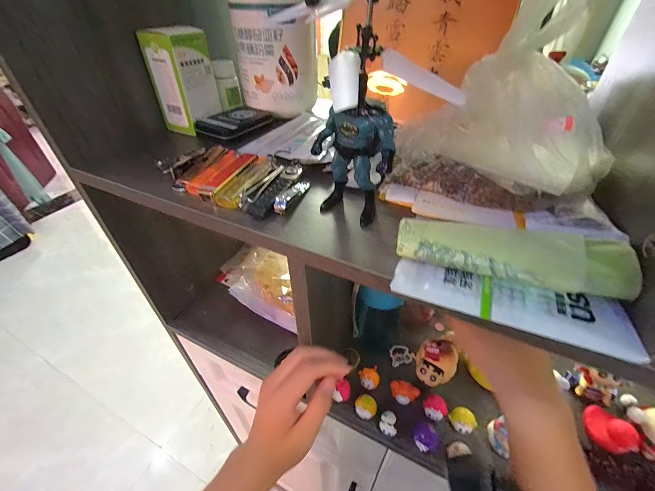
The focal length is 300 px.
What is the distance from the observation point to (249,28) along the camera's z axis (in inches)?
13.68

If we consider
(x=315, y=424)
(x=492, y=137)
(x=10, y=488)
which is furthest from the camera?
(x=10, y=488)

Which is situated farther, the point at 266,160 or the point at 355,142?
the point at 266,160

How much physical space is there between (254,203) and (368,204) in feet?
0.310

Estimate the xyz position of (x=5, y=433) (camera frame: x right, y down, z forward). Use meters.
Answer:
(-1.676, 0.982, 1.539)

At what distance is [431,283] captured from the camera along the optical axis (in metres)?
0.188

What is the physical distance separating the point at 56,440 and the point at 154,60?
1.894 m

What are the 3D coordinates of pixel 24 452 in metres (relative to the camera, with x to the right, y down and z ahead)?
(-1.386, 0.950, 1.354)

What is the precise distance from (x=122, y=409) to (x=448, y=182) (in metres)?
1.882

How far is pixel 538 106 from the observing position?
0.697 feet

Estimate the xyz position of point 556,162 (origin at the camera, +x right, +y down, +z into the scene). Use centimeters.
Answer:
(16.1, -5.8, 20.8)

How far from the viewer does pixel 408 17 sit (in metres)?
0.351

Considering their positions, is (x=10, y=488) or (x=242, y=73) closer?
(x=242, y=73)

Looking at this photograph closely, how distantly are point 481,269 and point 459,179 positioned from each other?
95 mm

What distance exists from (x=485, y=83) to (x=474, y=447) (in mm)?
405

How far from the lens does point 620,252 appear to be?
0.178 m

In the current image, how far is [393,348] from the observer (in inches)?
17.98

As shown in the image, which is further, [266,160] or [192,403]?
[192,403]

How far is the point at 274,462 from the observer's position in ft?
0.866

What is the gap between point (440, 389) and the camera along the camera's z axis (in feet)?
1.368

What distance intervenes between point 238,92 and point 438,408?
52.5 cm

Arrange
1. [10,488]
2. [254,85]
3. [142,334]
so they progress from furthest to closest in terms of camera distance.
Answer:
1. [142,334]
2. [10,488]
3. [254,85]

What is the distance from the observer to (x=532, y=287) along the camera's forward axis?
181 millimetres
